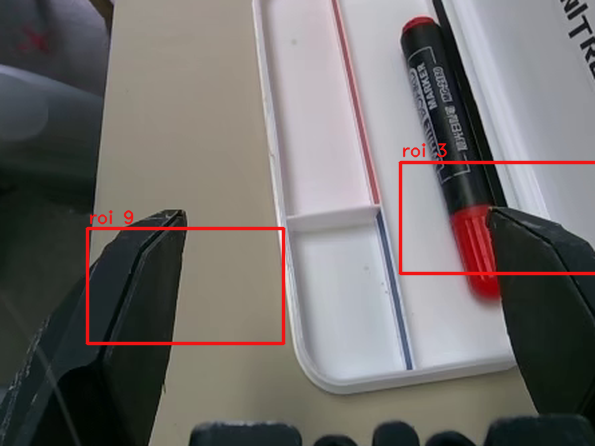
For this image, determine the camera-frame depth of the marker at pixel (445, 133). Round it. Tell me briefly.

About 0.21 m from the camera.

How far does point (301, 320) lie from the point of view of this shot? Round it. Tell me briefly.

Roughly 0.20 m from the viewpoint.

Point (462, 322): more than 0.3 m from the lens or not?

no

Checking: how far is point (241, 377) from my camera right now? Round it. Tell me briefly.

Somewhere near 0.19 m.

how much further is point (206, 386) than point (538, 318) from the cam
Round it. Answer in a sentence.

Point (206, 386) is farther by 0.09 m.

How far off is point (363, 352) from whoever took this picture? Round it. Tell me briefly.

Approximately 0.19 m.

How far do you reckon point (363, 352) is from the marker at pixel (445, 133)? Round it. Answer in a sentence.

They're about 0.09 m apart.

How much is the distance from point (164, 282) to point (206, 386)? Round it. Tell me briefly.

Around 0.09 m.

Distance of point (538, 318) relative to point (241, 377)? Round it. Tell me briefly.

Around 0.12 m, point to point.

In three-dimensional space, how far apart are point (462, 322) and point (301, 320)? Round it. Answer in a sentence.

It comes to 0.06 m.

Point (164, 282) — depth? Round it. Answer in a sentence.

The depth is 0.11 m.

